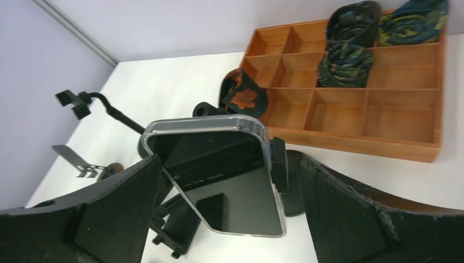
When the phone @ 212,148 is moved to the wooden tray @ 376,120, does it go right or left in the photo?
Right
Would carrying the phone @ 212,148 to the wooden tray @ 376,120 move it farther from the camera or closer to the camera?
Farther
